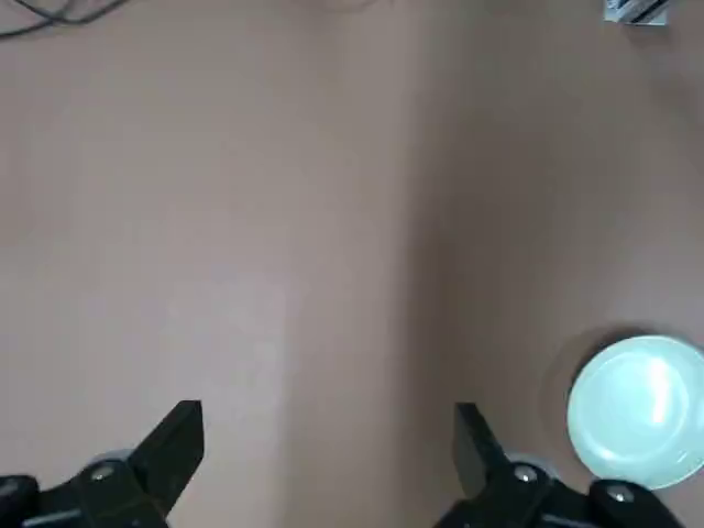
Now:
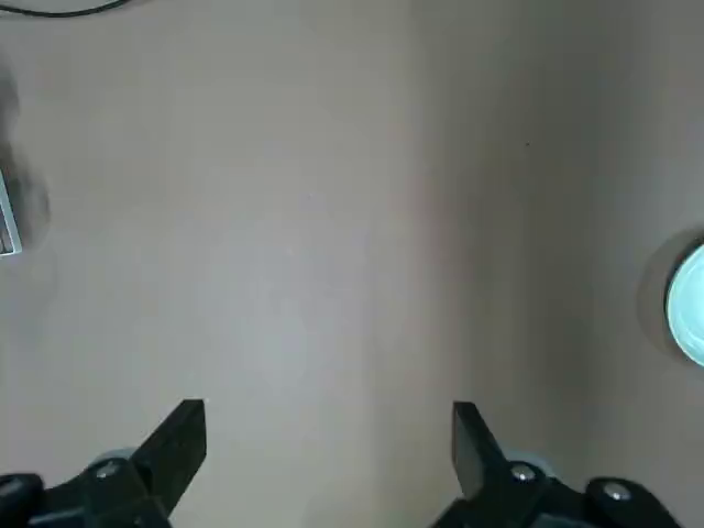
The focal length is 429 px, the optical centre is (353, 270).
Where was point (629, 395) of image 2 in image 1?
hidden
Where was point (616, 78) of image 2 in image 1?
[530, 160]
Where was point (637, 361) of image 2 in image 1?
[543, 456]
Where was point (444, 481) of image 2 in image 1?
out of view
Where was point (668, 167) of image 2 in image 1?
[581, 254]
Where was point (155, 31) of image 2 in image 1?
[51, 65]
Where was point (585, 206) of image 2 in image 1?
[495, 287]
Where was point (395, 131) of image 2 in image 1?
[299, 193]
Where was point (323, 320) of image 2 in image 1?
[209, 388]
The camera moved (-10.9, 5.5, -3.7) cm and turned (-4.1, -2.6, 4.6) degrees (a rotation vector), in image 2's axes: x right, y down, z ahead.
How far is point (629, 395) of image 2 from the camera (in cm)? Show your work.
Match in image 1: hidden, so can't triangulate
Estimated depth ≈ 61.8 cm
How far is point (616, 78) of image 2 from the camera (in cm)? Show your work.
Match in image 1: (530, 160)
Lens distortion: small
With the camera's turn undone = (530, 160) rotated by (4.1, 2.6, -4.6) degrees = (546, 109)
Parallax in x = 546 - 616 = -70 px
Pixels from centre = 546 - 353 = 193 px
Depth = (focal length × move right - pixels from centre × move ahead) / parallax = (429 × (-10.9) - 193 × (-3.7)) / (-70) = (-4676.1 - (-714.1)) / (-70) = -3962 / (-70) = 56.6 cm
